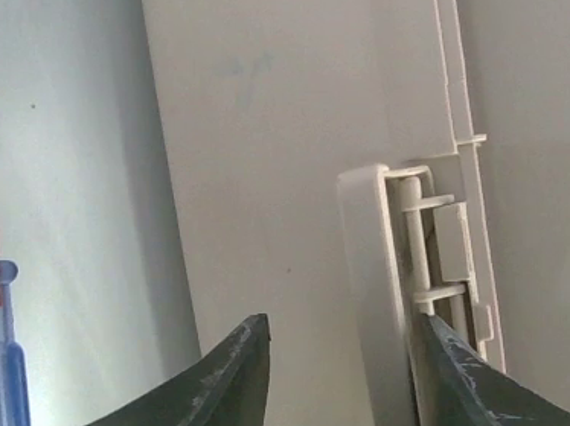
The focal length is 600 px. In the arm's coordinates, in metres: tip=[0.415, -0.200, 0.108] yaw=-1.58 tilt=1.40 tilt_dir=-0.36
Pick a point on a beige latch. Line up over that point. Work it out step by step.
Beige latch: at (380, 344)
Where the gripper would land: (342, 329)
Error right in the image ≈ 0.002 m
Error up in the image ≈ -0.004 m
Image right, in the arm's axes = (cos(yaw), sin(yaw)) = (cos(-1.58), sin(-1.58)) = (-0.009, -1.000)
Image up, in the arm's axes = (-sin(yaw), cos(yaw)) = (1.000, -0.009)
Move = error right × image right + error up × image up = 0.002 × (-0.009, -1.000) + (-0.004) × (1.000, -0.009) = (-0.004, -0.002) m
New position = tip + move = (0.415, -0.200) + (-0.004, -0.002) = (0.411, -0.202) m
Length of the move = √((-0.004)² + (-0.002)²) = 0.004 m
Lined up before the move (within 0.02 m)? 0.004 < 0.02, so yes
